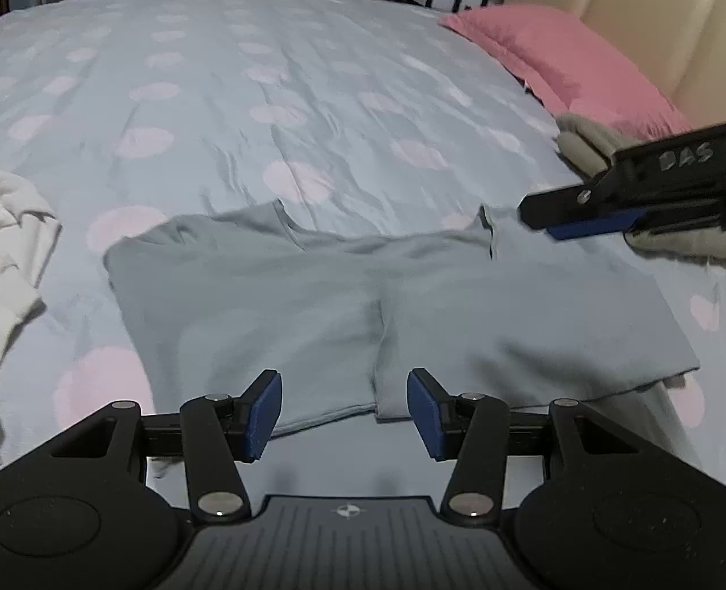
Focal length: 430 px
Could you work out the distance between the pink pillow at pixel (563, 62) and the folded olive garment at pixel (591, 147)? Measure in cm. A rough figure will do. Answer: 44
Is the cream headboard at pixel (660, 22) more than 180 centimetres from where the picture was taken? Return a boolean. Answer: False
how much further back is pixel (499, 67) compared to pixel (294, 60)
Measure in cm. A rough figure will do. Answer: 29
is the pink pillow at pixel (563, 62) behind the folded olive garment at pixel (591, 147) depth-wise
Return a boolean. Answer: True
Which is at less depth: pixel (331, 48) or pixel (628, 334)? Answer: pixel (628, 334)
